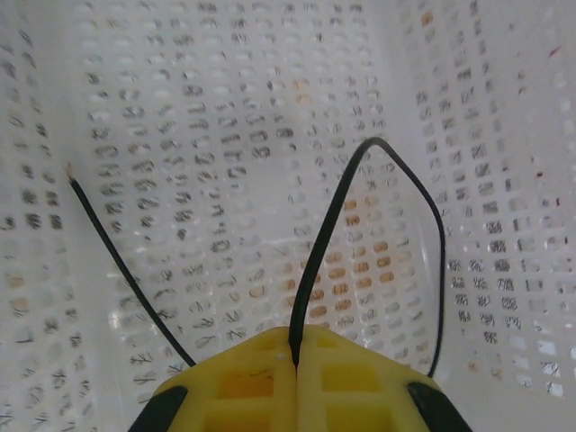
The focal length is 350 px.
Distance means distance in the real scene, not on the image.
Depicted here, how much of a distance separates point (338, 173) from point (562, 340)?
0.460ft

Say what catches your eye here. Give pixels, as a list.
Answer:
- black cable [315,261]

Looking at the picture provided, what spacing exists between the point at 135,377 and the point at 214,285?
57mm

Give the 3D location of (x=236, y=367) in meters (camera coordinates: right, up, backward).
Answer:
(-0.011, -0.031, -0.072)

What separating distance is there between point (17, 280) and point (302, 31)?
191 mm

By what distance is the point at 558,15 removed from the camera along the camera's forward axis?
150 millimetres

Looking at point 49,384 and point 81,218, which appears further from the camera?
point 81,218

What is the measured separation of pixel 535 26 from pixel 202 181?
174 mm

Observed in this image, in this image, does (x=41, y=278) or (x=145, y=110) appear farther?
(x=145, y=110)

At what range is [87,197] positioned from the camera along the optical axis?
0.170m

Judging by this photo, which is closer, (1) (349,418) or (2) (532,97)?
(1) (349,418)

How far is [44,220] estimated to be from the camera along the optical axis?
14.7 cm

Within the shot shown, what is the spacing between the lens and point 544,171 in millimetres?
164

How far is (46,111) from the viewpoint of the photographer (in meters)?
0.160

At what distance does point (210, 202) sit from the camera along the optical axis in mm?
187

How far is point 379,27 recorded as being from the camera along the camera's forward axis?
0.224m

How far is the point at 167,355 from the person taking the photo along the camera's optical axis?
0.175m

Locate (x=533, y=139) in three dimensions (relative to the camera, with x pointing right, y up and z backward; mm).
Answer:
(116, 37, -166)
